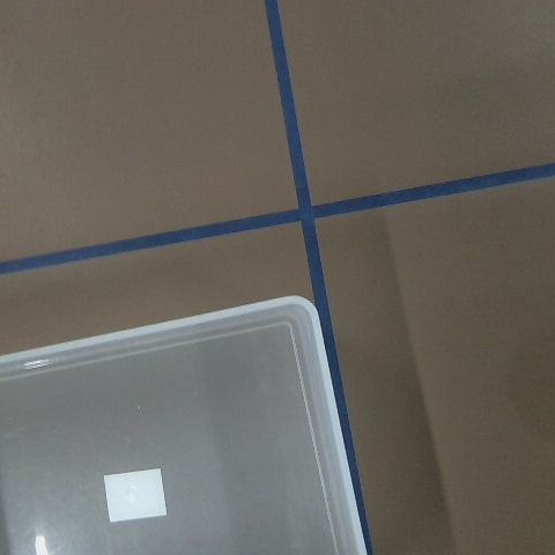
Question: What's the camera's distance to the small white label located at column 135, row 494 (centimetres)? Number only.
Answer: 40.8

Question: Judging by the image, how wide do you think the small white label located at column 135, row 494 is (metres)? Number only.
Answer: 0.044

